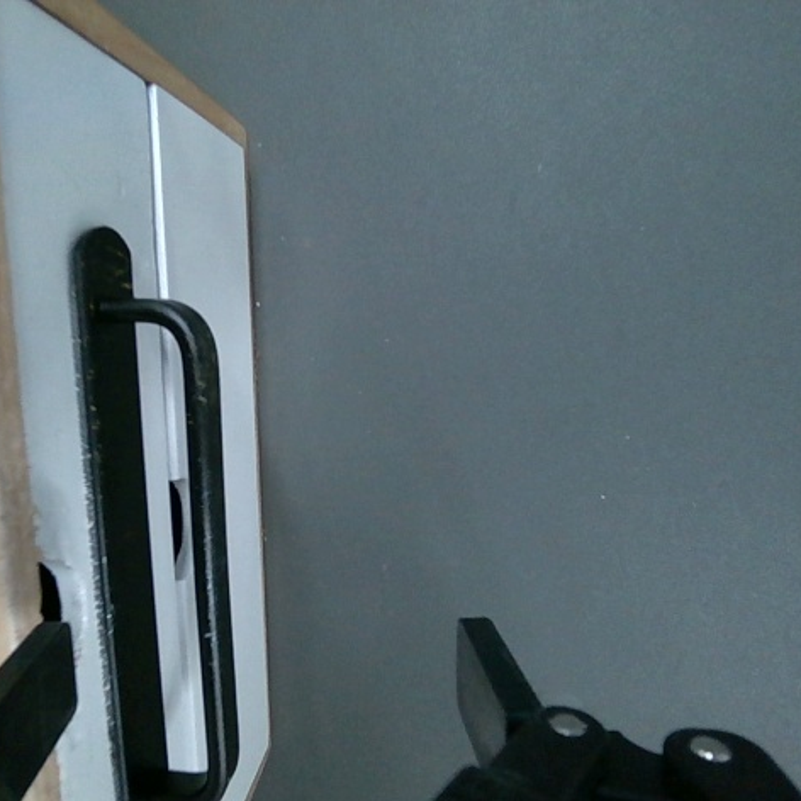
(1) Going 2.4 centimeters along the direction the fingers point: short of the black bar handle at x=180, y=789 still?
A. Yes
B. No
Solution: A.
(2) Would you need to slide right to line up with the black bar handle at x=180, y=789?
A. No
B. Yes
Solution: A.
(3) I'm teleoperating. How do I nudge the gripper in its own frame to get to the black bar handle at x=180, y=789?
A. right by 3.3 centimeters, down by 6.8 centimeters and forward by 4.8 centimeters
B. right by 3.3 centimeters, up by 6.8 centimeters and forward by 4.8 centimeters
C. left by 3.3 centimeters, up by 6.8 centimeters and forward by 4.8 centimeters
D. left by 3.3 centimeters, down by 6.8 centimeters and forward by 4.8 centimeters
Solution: D.
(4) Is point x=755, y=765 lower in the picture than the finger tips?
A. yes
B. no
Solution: A.
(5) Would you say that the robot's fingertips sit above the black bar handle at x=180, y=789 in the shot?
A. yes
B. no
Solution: A.
